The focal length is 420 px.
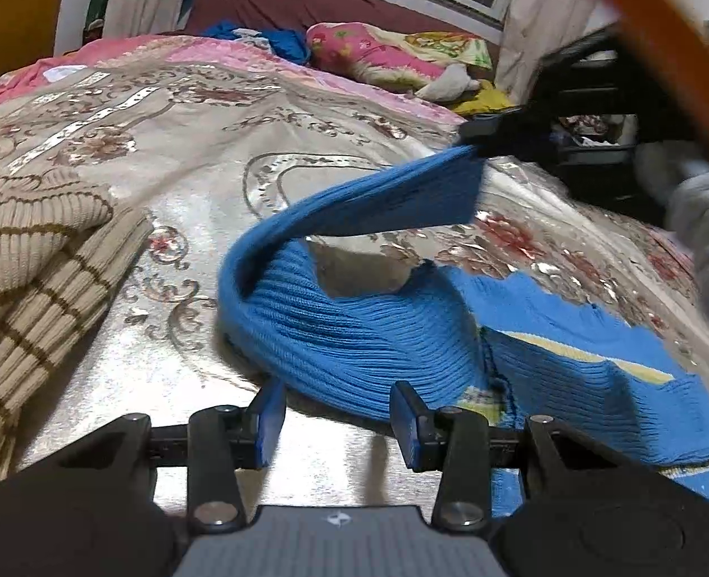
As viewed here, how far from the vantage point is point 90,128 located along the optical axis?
0.358 metres

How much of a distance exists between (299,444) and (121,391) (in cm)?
8.1

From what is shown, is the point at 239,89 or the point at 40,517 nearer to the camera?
the point at 40,517

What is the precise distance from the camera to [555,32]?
169.4 cm

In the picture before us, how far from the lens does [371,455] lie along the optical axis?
17.1 centimetres

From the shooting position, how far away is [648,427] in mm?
230

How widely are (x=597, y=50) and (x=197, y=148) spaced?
0.357 m

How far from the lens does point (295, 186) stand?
0.359m

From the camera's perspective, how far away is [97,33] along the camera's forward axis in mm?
1553

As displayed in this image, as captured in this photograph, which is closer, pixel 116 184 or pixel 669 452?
pixel 669 452

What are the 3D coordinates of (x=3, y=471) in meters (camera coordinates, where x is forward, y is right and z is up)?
(0.101, -0.128, -0.067)

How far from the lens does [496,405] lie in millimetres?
209

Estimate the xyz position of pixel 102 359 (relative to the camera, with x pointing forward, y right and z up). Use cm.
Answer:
(16.3, -11.4, -3.2)

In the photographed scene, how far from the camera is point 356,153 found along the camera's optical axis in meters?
0.508

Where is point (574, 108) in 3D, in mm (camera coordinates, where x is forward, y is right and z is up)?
(165, 104, 84)

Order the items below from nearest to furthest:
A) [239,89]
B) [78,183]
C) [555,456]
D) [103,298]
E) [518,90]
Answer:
[555,456] → [103,298] → [78,183] → [239,89] → [518,90]

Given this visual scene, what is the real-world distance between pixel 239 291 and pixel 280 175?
0.661ft

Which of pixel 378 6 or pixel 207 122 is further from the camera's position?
pixel 378 6

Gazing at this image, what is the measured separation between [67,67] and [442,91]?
1.355m

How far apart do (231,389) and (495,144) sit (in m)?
0.174

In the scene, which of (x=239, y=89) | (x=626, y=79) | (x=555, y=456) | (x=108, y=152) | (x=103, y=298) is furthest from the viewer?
(x=239, y=89)

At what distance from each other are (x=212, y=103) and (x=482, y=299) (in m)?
0.452

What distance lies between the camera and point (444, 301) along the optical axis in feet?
0.830
